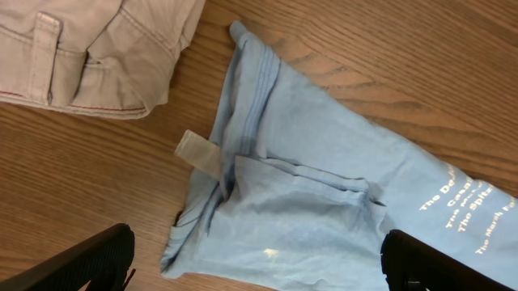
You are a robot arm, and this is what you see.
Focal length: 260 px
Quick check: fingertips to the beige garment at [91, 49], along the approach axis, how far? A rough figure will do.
10 centimeters
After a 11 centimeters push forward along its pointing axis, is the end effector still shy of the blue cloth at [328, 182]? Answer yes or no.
Yes
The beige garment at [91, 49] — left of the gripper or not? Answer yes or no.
Yes
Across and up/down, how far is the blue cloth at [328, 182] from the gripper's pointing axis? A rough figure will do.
6 centimeters to the right and 7 centimeters down
